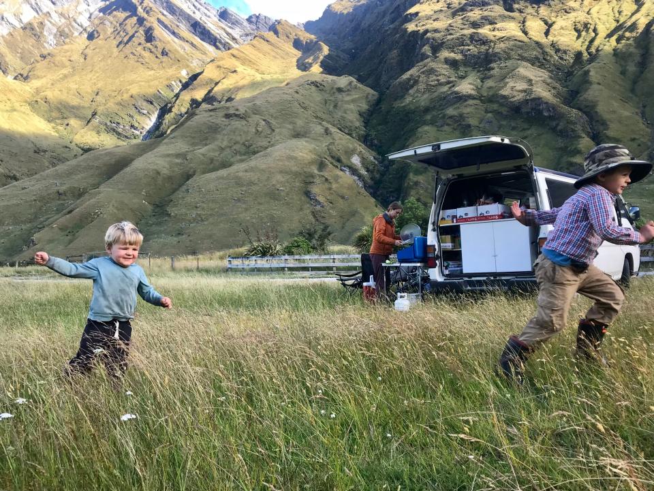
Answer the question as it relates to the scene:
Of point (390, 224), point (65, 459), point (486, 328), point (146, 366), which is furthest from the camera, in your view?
point (390, 224)

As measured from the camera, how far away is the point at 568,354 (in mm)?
3449

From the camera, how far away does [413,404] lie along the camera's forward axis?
2674mm

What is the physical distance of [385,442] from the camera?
2361 millimetres

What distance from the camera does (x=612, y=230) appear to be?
2.89 metres

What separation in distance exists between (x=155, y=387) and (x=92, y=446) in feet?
2.19

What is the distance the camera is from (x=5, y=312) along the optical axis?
884 centimetres

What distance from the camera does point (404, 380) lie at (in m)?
3.19

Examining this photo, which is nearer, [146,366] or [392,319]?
[146,366]

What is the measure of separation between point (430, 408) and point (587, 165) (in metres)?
2.13

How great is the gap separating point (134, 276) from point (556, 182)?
632 centimetres

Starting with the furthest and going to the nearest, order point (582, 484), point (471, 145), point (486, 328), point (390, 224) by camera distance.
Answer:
point (390, 224) > point (471, 145) > point (486, 328) > point (582, 484)

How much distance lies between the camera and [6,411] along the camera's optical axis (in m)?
2.89

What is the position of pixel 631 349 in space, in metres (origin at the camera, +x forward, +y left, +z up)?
(2.92, -1.98, -0.68)

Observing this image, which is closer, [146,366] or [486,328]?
[146,366]

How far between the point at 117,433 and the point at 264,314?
410 centimetres

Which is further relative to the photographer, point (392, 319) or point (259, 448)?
point (392, 319)

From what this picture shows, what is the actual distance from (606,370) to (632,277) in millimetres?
7162

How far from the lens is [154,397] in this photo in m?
2.98

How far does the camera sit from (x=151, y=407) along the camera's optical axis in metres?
2.71

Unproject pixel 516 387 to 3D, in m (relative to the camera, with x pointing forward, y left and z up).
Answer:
(2.87, -1.21, -0.91)

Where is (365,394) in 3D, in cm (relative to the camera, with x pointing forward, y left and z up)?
(279, -24, -93)

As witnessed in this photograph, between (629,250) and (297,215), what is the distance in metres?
68.4
